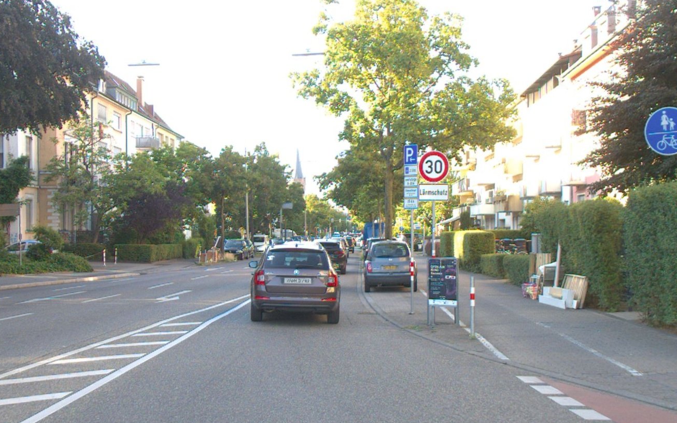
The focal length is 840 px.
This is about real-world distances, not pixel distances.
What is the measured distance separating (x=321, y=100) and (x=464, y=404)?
26442 mm

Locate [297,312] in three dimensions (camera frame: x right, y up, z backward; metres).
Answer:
(-0.74, -1.77, -15.27)

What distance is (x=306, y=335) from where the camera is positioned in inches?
552

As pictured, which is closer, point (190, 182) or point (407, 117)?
point (407, 117)

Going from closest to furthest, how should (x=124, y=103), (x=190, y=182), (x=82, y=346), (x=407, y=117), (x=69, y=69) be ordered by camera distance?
(x=82, y=346)
(x=407, y=117)
(x=69, y=69)
(x=190, y=182)
(x=124, y=103)

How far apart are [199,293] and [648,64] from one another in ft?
44.2

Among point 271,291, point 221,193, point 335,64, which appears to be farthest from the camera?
point 221,193

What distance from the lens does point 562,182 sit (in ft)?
162

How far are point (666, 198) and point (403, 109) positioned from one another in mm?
14815

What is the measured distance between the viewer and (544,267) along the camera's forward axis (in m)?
21.7

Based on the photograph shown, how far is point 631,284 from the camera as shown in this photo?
16.4m

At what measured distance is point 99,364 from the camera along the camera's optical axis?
33.6 ft

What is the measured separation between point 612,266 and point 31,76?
19.7 m

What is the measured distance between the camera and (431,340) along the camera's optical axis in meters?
14.2

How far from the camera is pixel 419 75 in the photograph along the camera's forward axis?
2868cm

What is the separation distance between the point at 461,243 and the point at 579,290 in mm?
19169

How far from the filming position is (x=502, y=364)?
11330mm

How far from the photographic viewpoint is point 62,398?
807 centimetres

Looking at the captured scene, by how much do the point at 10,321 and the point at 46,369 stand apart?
709 centimetres

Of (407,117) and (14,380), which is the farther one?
(407,117)

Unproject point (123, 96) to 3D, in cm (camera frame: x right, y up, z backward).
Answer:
(-1957, 996, -7537)

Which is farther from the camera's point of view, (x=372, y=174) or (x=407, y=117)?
(x=372, y=174)

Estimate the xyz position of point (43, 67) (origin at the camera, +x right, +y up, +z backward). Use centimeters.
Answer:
(-933, 435, -2620)
